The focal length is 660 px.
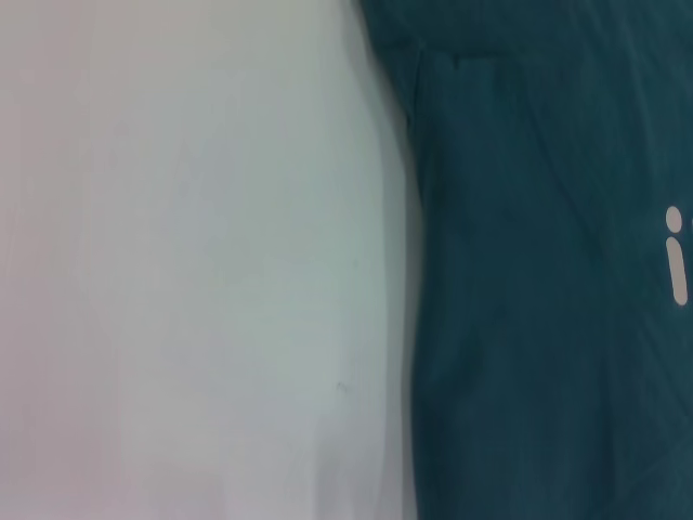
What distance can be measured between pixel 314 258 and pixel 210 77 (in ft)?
0.257

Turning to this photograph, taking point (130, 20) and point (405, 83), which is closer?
point (130, 20)

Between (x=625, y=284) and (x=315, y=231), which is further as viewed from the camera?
(x=625, y=284)

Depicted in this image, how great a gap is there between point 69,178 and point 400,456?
149 mm

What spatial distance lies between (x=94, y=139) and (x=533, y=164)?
0.616ft

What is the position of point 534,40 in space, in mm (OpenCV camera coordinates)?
(96, -110, 328)

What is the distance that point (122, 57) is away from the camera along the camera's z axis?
0.783 feet

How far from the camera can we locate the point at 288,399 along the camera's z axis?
8.96 inches

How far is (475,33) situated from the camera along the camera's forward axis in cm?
31.1

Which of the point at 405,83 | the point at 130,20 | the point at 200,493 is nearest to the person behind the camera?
the point at 200,493

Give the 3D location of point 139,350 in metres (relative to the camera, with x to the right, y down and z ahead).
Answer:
(-0.064, 0.027, 0.210)

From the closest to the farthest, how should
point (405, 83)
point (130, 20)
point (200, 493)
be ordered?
1. point (200, 493)
2. point (130, 20)
3. point (405, 83)

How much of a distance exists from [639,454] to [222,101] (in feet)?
0.733

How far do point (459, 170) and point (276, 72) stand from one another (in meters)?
0.086

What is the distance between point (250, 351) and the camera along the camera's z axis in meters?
0.226

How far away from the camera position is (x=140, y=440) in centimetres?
20.3

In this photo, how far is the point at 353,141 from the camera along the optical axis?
269mm

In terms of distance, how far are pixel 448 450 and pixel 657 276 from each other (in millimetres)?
148

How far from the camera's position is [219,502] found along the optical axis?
20.8cm

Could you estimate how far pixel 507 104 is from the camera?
0.307 m

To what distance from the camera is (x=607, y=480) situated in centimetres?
27.1

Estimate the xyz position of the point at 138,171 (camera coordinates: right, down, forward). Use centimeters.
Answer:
(-6.9, -3.2, 22.7)
